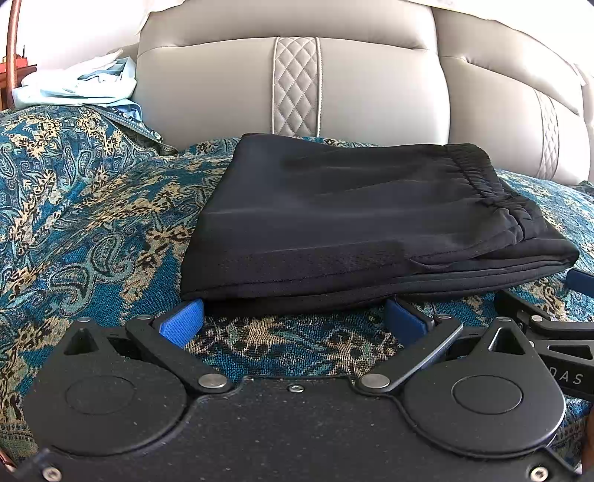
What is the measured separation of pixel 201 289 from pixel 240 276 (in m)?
0.02

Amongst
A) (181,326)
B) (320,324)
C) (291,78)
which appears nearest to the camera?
(181,326)

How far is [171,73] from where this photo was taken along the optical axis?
1.534 feet

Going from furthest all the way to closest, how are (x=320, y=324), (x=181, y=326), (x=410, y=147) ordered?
(x=410, y=147) > (x=320, y=324) > (x=181, y=326)

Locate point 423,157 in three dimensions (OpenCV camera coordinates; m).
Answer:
(0.146, -0.086, 0.285)

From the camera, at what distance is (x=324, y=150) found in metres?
0.32

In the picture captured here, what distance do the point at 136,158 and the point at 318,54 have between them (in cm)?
39.3

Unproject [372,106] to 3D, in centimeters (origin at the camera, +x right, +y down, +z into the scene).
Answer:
(14.7, -24.3, 48.0)

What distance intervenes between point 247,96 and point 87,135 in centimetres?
30.3

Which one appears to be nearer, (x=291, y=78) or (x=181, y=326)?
(x=181, y=326)

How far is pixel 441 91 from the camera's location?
48.6cm

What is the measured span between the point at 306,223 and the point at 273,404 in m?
0.13

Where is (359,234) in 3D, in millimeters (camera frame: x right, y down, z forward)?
(39, 1, 168)

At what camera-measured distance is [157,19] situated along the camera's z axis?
439 mm

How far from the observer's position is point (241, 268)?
0.479 ft

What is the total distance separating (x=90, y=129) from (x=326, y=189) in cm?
42.0

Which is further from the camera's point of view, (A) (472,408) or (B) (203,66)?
(B) (203,66)

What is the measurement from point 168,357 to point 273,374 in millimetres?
72

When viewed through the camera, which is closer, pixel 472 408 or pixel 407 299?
pixel 472 408

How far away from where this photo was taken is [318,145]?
0.33m

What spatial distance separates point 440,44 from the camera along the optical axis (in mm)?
489

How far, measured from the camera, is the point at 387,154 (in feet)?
0.96

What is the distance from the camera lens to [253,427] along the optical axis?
4.6 cm
